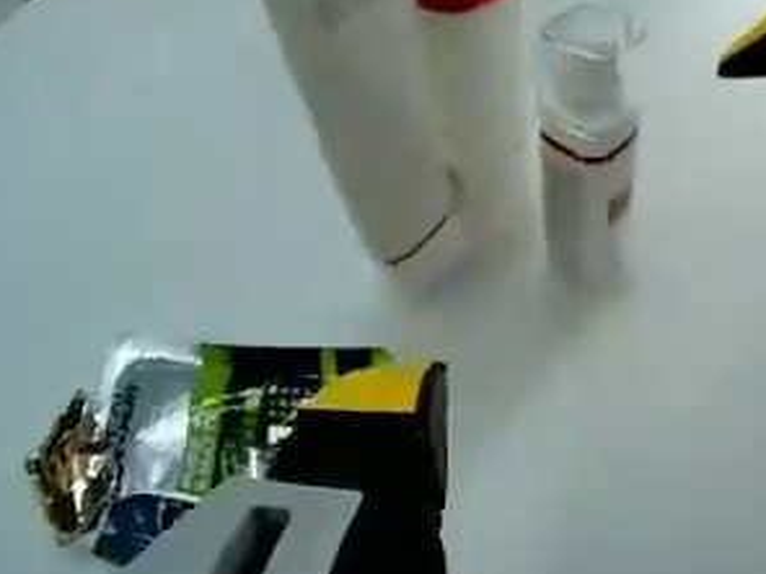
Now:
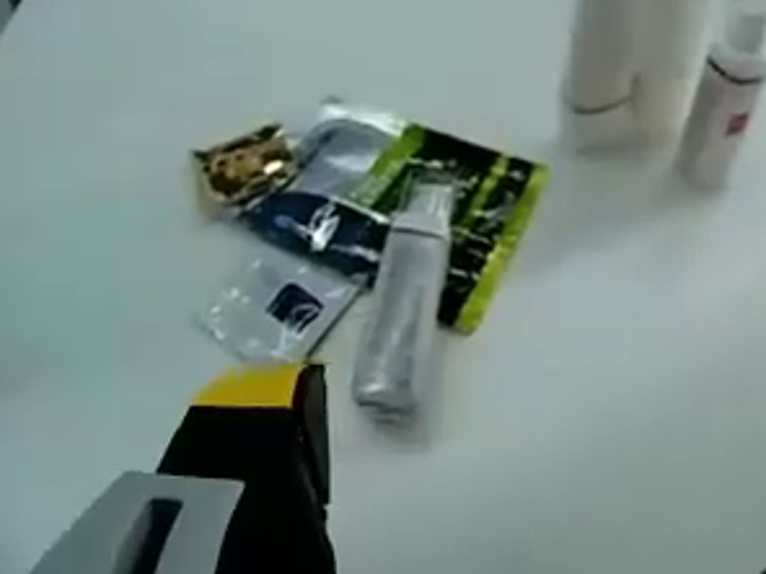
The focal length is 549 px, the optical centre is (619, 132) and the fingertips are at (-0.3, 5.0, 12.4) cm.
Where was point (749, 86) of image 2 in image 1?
[617, 157]
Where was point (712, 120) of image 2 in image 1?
[584, 205]
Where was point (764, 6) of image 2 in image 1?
[602, 39]
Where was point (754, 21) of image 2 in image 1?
[595, 66]
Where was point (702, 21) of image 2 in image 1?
[515, 67]
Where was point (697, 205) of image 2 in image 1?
[601, 317]
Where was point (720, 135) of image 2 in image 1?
[601, 222]
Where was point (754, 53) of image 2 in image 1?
[611, 110]
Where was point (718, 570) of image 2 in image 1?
out of view
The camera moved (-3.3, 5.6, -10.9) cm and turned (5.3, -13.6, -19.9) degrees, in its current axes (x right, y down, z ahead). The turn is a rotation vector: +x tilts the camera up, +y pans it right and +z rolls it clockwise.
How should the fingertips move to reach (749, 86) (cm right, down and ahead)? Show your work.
Same point in image 1: (617, 157)
Lens distortion: small
Without the rotation = (617, 157) rotated by (-5.3, 13.6, 19.9) degrees = (730, 230)
Shift in y = 230 - 86 = 144 px
Pixels from centre = 230 - 132 = 98 px
Depth = (focal length · move down - pixels from centre · move ahead) / shift = (549 · 5.6 - 98 · (-10.9)) / 144 = (3074.4 - (-1068.2)) / 144 = 4142.6 / 144 = 28.8 cm
Right of the camera ≈ 7.0 cm
Down from the camera ≈ -2.5 cm
From the fingertips = (right, down, depth) - fingertips = (7.0, -2.5, 28.8) - (-0.3, 5.0, 12.4) = (7.3, -7.5, 16.4) cm
Would closing now pinch that exact spot? no
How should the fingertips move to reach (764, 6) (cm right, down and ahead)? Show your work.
Same point in image 1: (602, 39)
Lens distortion: small
Without the rotation = (602, 39) rotated by (-5.3, 13.6, 19.9) degrees = (756, 111)
Shift in y = 111 - 6 = 105 px
Pixels from centre = 111 - 132 = -21 px
Depth = (focal length · move down - pixels from centre · move ahead) / shift = (549 · 5.6 - (-21) · (-10.9)) / 105 = (3074.4 - 228.9) / 105 = 2845.5 / 105 = 27.1 cm
Right of the camera ≈ 7.5 cm
Down from the camera ≈ -6.5 cm
From the fingertips = (right, down, depth) - fingertips = (7.5, -6.5, 27.1) - (-0.3, 5.0, 12.4) = (7.8, -11.5, 14.7) cm
Would closing now pinch that exact spot? no
